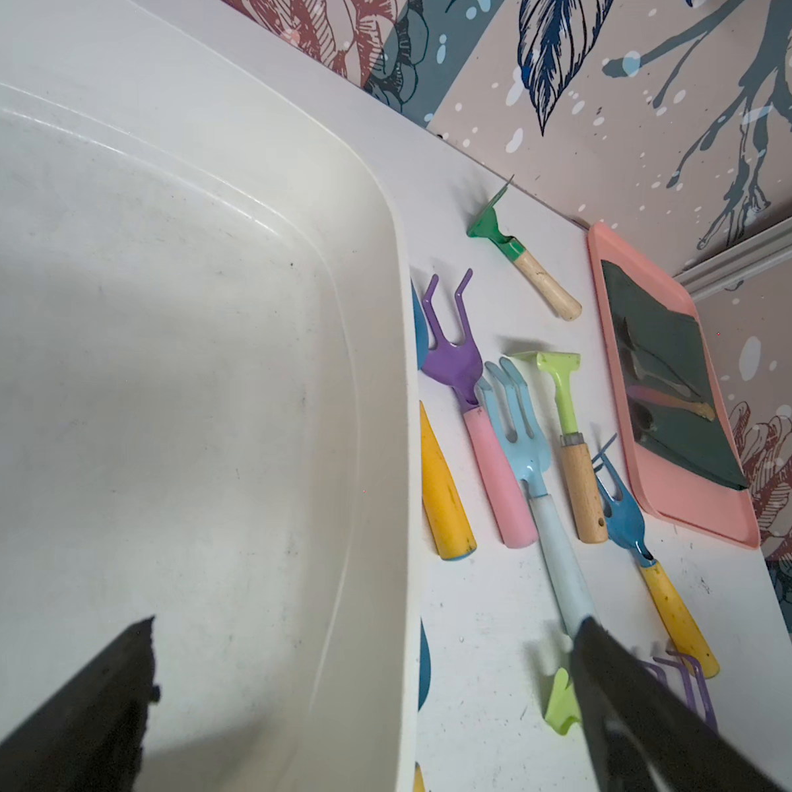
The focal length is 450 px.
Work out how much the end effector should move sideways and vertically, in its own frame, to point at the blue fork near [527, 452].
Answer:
Right: 13.6 centimetres; down: 12.4 centimetres
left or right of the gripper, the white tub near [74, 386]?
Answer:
Left
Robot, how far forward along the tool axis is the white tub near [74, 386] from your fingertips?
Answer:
12.9 centimetres
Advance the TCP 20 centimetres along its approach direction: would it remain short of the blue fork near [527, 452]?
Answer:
Yes
